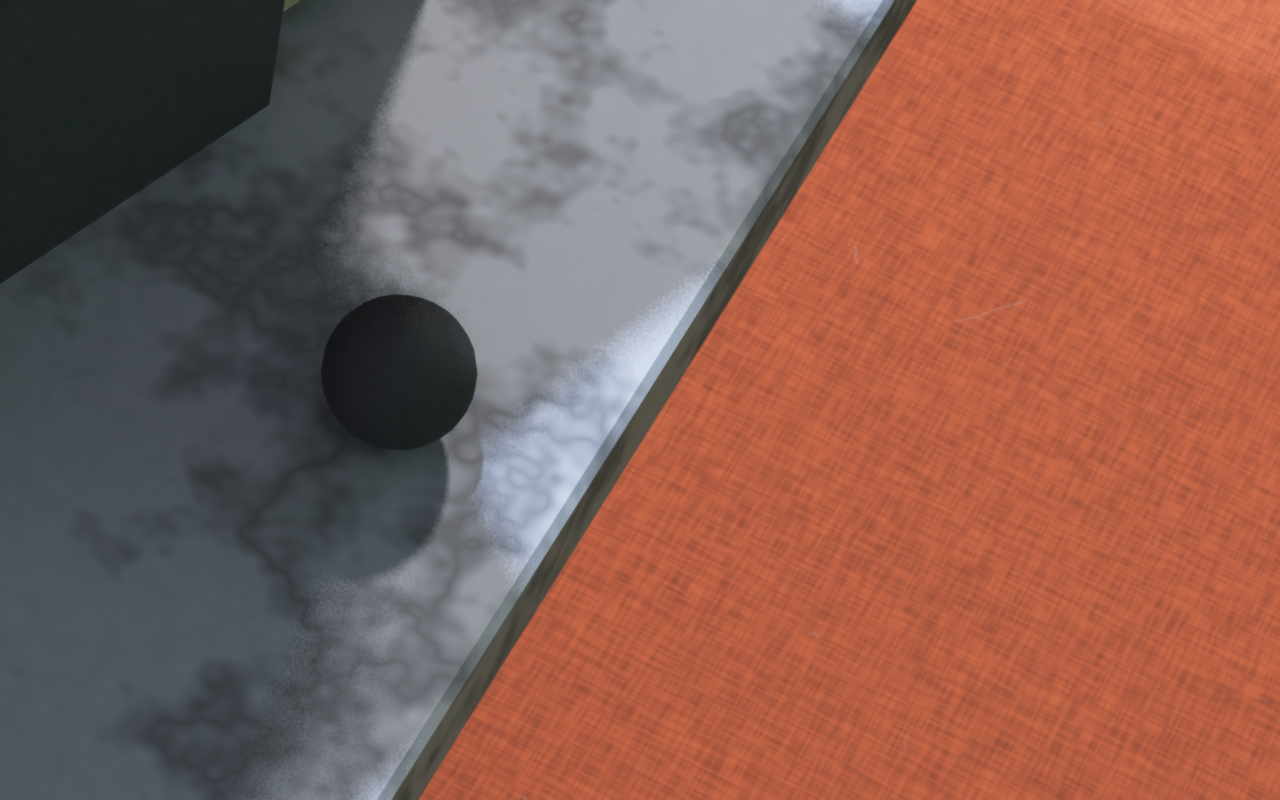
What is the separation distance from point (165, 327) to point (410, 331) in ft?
0.197

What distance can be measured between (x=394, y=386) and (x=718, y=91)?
13.6 cm

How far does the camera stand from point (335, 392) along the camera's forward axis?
0.795 metres

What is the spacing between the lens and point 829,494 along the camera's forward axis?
164.2 cm

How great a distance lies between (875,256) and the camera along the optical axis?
1.725 meters

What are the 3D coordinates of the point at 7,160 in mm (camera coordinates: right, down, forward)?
(-125, -47, 789)

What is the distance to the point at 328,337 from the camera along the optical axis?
827 mm

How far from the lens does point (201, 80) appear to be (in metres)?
0.831

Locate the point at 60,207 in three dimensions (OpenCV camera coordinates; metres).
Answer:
(-0.119, -0.039, 0.819)

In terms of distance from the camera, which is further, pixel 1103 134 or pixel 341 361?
pixel 1103 134

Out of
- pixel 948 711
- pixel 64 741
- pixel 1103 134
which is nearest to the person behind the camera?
pixel 64 741

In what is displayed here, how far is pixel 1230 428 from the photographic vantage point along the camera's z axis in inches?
66.95

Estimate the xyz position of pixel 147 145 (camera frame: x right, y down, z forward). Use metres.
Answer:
(-0.102, -0.053, 0.831)

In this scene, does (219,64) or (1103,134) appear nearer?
(219,64)

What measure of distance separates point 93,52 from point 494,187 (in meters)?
0.107

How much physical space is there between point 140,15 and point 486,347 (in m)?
0.102

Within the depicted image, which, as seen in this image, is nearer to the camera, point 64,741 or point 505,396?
point 64,741

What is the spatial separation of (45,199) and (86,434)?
5.0 centimetres

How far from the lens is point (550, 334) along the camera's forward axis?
0.838 metres

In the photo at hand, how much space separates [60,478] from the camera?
79.4cm

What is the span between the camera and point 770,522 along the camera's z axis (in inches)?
64.08

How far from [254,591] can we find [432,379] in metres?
0.054

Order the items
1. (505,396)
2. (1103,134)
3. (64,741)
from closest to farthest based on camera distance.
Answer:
(64,741) → (505,396) → (1103,134)
